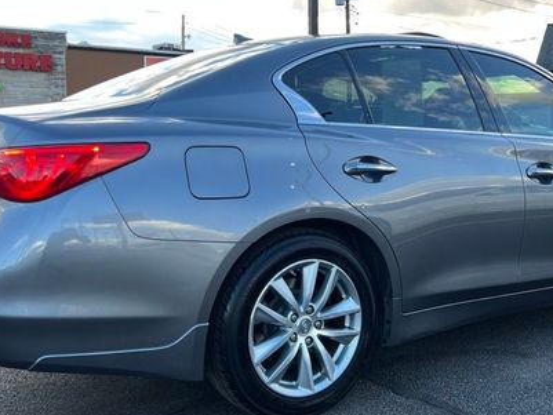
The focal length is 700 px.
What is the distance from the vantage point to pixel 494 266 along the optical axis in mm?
3375

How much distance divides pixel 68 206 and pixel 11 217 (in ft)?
0.64

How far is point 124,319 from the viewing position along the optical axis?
2507mm

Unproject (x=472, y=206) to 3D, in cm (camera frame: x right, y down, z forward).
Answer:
(93, -1, 325)

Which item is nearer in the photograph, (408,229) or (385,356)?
(408,229)

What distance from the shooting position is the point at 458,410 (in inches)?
118

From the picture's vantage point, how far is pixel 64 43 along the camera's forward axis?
115ft

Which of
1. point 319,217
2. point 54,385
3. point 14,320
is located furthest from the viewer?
point 54,385

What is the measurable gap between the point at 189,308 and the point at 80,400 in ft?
3.19

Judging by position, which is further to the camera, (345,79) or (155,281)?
(345,79)

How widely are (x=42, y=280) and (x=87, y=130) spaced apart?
553 millimetres

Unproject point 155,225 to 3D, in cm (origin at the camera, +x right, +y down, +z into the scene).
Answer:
(-43, 6, 250)

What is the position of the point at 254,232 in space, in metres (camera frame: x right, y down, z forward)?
(-0.08, 0.09, 2.66)

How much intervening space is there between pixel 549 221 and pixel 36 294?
2.51 metres

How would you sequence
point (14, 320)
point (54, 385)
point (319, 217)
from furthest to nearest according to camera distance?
point (54, 385) → point (319, 217) → point (14, 320)

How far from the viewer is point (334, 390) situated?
2.97 meters

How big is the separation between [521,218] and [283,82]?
1404 mm

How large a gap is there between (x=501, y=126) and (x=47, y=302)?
2.38 meters

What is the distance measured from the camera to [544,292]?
363cm

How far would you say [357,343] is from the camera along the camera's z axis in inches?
118

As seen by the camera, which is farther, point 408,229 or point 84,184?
point 408,229

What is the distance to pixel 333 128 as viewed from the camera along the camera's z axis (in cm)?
300

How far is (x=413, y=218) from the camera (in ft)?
10.1
